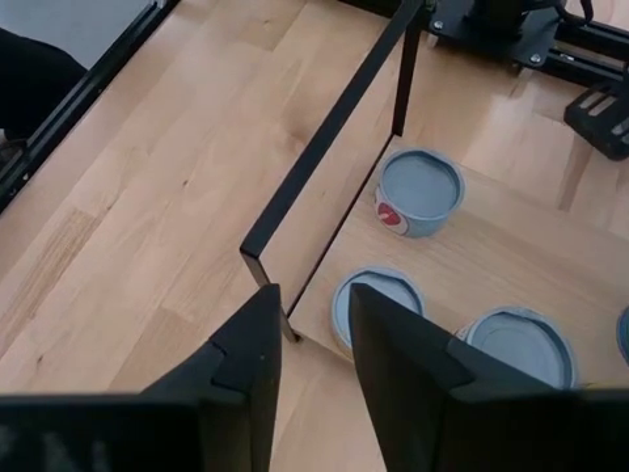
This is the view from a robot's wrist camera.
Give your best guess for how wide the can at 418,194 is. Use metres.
0.061 m.
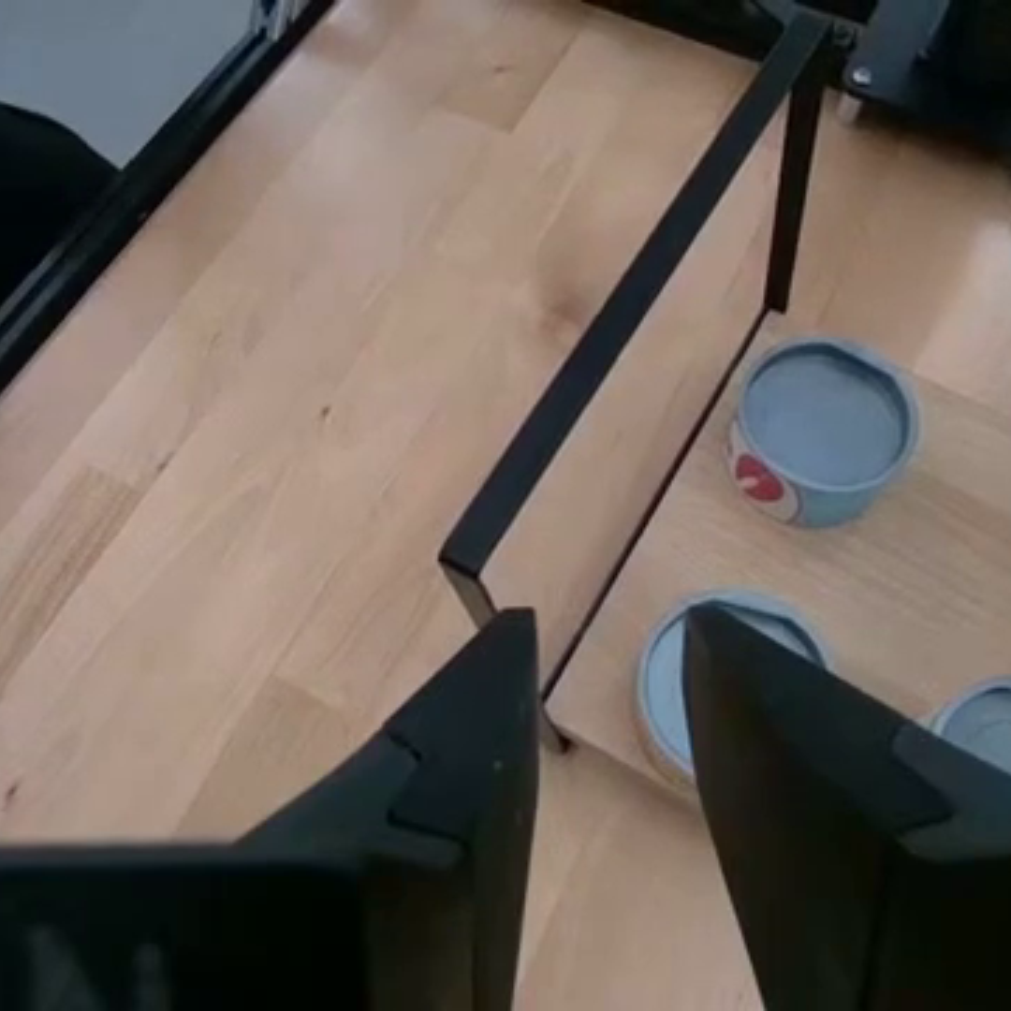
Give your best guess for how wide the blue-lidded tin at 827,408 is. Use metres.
0.062 m.
